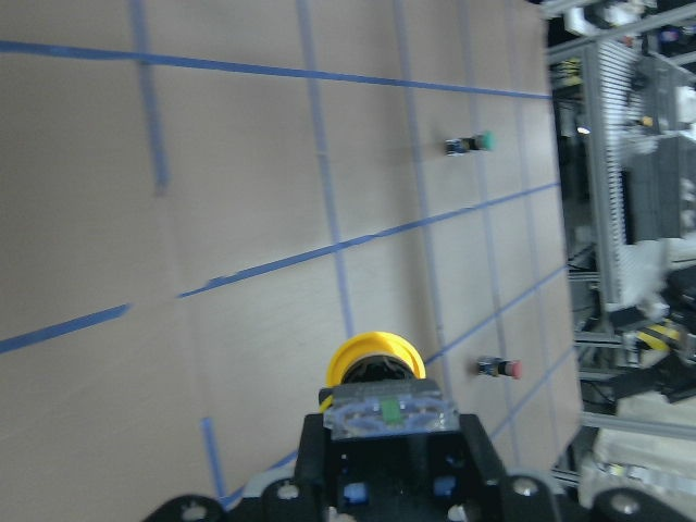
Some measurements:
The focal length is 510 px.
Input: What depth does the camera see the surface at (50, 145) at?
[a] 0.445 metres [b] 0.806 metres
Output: a
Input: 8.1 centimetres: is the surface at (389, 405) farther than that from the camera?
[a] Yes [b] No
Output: a
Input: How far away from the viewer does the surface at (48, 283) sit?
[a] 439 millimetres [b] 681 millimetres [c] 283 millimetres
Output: a
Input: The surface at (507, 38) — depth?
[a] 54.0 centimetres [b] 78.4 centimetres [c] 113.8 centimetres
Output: c
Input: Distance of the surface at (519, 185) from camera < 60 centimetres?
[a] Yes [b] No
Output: b
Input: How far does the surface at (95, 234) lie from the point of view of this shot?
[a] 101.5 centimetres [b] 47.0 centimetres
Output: b
